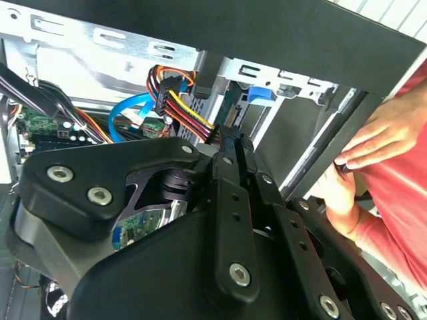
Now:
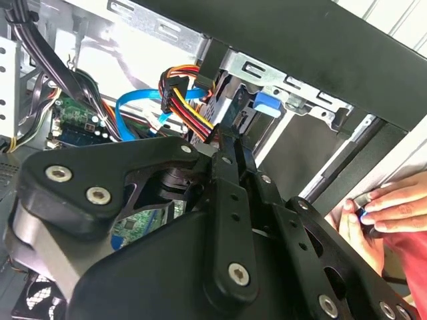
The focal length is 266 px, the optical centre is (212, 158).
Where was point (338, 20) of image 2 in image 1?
[326, 13]
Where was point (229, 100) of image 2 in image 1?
[222, 96]
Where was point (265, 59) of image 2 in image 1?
[259, 60]
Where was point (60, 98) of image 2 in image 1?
[22, 111]
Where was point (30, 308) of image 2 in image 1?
[54, 315]
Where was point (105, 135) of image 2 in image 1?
[82, 138]
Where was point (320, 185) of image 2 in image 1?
[313, 155]
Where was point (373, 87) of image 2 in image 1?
[356, 66]
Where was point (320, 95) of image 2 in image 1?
[310, 80]
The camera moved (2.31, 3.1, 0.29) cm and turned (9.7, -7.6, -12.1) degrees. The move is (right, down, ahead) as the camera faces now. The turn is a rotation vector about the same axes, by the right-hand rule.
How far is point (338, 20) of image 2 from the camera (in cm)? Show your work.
Match in image 1: (326, 13)
Lens distortion: small
Corrected for the turn = (326, 13) rotated by (-9.7, 7.6, 12.1) degrees = (385, 89)
Disparity in y = 89 - 20 = 69 px
Pixels from centre = 89 - 158 = -69 px
Depth = (focal length * move down - pixels from centre * move ahead) / disparity = (266 * 3.1 - (-69) * 0.29) / 69 = (824.6 - (-20.01)) / 69 = 844.61 / 69 = 12.2 cm
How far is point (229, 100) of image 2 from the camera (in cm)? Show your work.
Match in image 1: (222, 96)
Lens distortion: small
Corrected for the turn = (222, 96) rotated by (-9.7, 7.6, 12.1) degrees = (265, 148)
Disparity in y = 148 - 100 = 48 px
Pixels from centre = 148 - 158 = -10 px
Depth = (focal length * move down - pixels from centre * move ahead) / disparity = (266 * 3.1 - (-10) * 0.29) / 48 = (824.6 - (-2.9)) / 48 = 827.5 / 48 = 17.2 cm
